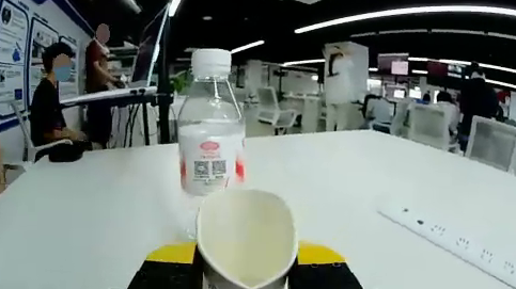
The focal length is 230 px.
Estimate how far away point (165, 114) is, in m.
0.745
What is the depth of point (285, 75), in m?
5.301
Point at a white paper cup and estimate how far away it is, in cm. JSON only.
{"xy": [247, 238], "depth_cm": 9.4}
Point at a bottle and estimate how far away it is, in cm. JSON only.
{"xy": [212, 128], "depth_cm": 16.5}
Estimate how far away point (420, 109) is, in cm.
183.6
